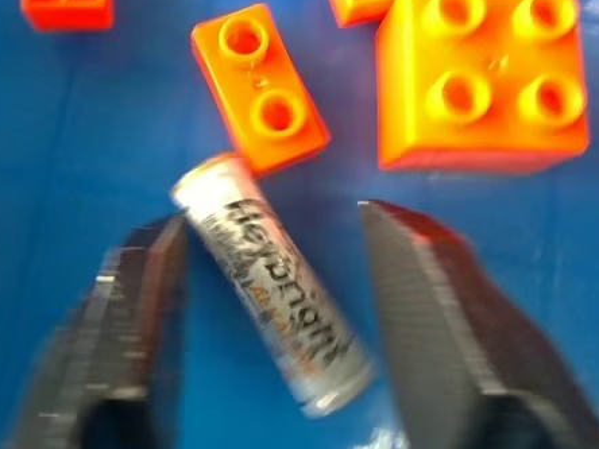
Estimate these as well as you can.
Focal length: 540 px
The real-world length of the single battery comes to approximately 4.8 centimetres.
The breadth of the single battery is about 1.3 centimetres.
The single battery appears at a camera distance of 9.2 centimetres.
